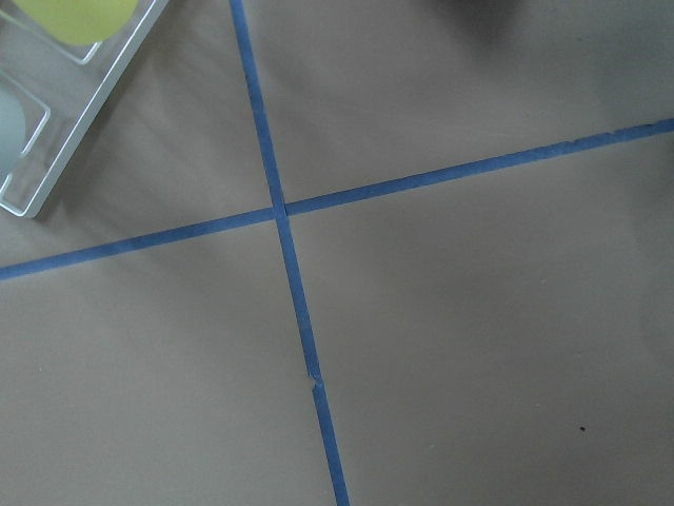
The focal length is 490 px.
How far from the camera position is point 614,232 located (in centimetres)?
37.3

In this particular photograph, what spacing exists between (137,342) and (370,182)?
0.713 feet

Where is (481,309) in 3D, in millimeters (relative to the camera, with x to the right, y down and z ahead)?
(110, 41, 375)

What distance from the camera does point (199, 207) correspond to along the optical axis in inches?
14.87

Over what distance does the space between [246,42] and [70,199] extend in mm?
183

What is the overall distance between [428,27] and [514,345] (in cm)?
25.1

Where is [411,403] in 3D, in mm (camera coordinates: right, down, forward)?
(56, 113, 376)

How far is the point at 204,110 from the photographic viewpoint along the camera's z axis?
37.7 cm

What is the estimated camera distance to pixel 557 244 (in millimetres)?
374

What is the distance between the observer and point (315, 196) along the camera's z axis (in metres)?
0.377

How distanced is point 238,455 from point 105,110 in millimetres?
286

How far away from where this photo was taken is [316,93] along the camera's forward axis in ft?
1.235

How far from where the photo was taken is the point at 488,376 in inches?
14.75

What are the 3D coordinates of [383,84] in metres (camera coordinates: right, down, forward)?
(0.036, -0.131, 0.376)

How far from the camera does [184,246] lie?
0.378 meters

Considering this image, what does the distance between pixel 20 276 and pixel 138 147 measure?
0.137 metres

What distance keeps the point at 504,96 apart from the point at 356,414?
0.269 m

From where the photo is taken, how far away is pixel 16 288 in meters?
0.380
